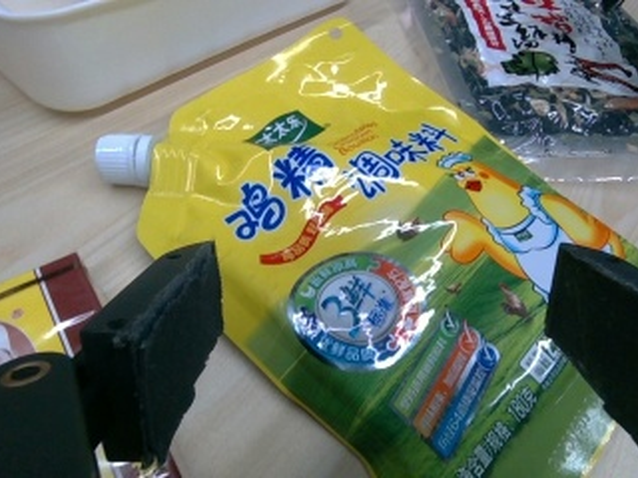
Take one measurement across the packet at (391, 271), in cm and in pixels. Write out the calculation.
Physical size: about 20.2 cm
Opposite edges: (183, 108), (604, 439)
Apparent size = sqrt((604 - 183)^2 + (439 - 108)^2) = 536 px
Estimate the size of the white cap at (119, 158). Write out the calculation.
Physical size: about 2.1 cm
Opposite edges: (95, 156), (151, 161)
Apparent size = sqrt((151 - 95)^2 + (161 - 156)^2) = 56 px
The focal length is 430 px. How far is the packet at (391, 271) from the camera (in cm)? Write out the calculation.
Distance = focal length * physical size / apparent size = 430 * 20.2 / 536 = 16.2 cm
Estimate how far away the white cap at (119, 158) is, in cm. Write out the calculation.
Distance = focal length * physical size / apparent size = 430 * 2.1 / 56 = 16.1 cm
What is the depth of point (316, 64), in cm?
21.7
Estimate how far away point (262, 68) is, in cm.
21.3
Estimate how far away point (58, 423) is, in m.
0.051
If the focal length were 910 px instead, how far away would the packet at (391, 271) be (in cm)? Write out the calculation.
Distance = focal length * physical size / apparent size = 910 * 20.2 / 536 = 34.3 cm
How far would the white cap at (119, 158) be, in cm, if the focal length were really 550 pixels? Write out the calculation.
Distance = focal length * physical size / apparent size = 550 * 2.1 / 56 = 20.6 cm
